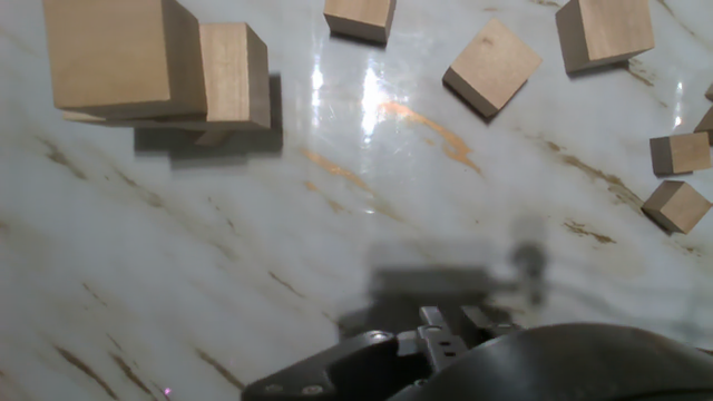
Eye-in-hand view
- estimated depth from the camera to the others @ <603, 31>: 37.3cm
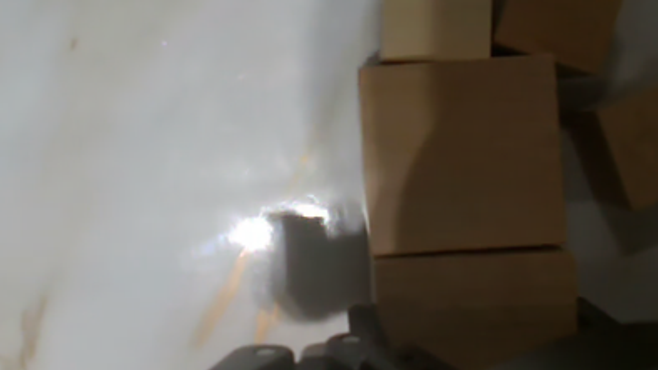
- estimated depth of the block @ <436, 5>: 20.4cm
